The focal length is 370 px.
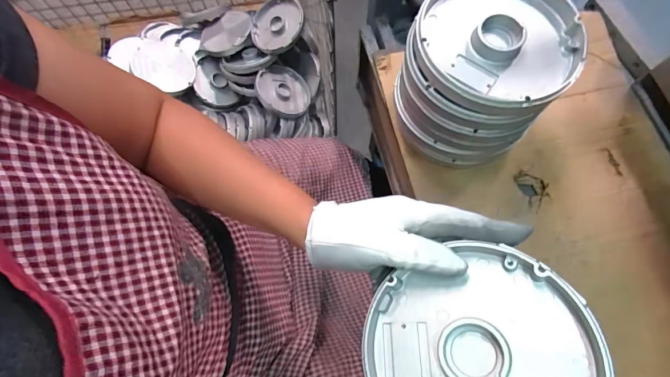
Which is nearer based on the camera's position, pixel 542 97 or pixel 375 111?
pixel 542 97

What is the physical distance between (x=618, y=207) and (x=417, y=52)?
0.290 meters

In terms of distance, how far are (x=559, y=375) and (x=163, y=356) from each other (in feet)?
0.775

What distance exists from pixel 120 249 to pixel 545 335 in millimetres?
267

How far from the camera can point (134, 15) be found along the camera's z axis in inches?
50.21

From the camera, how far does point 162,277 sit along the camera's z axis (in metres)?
0.239

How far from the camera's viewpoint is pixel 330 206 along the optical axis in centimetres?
29.0

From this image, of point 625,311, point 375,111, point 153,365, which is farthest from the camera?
point 375,111

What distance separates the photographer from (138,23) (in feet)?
4.224

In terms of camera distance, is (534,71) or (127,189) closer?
(127,189)

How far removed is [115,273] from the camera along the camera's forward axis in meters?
0.219

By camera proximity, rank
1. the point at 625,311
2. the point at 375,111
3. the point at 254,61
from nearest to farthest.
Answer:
the point at 625,311, the point at 375,111, the point at 254,61

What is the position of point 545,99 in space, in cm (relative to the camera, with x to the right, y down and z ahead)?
(16.7, -7.1, 29.0)

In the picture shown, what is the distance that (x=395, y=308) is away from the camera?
0.266 m

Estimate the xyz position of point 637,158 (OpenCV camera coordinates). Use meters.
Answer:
(0.348, -0.035, 0.421)

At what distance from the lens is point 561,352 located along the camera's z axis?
0.725 feet

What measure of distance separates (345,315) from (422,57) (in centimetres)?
38.4

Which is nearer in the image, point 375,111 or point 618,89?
point 618,89

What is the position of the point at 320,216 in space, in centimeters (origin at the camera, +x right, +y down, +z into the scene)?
(-1.1, 2.1, 28.2)

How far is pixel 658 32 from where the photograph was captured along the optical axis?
71.6 cm

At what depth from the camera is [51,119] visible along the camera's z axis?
8.33 inches

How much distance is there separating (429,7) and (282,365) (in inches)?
16.32

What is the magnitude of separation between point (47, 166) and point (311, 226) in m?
0.165
